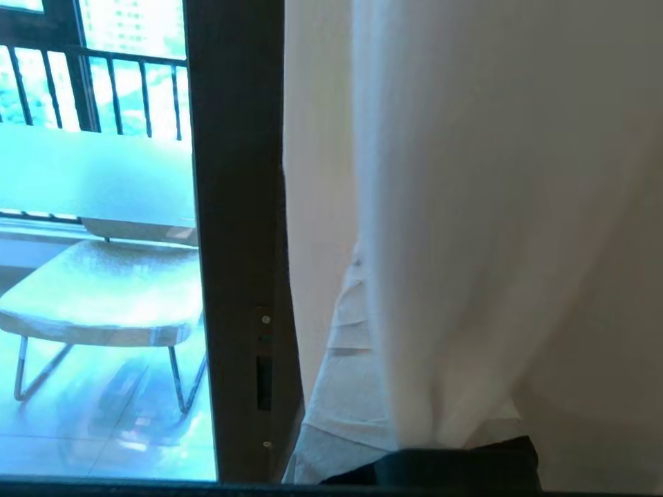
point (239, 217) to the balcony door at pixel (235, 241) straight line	0.023 m
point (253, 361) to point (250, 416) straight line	0.079 m
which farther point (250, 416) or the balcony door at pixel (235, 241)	point (250, 416)
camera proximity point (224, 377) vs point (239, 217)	point (239, 217)
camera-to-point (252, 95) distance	0.315 m
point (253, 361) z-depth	0.441 m
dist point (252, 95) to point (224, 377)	0.282 m
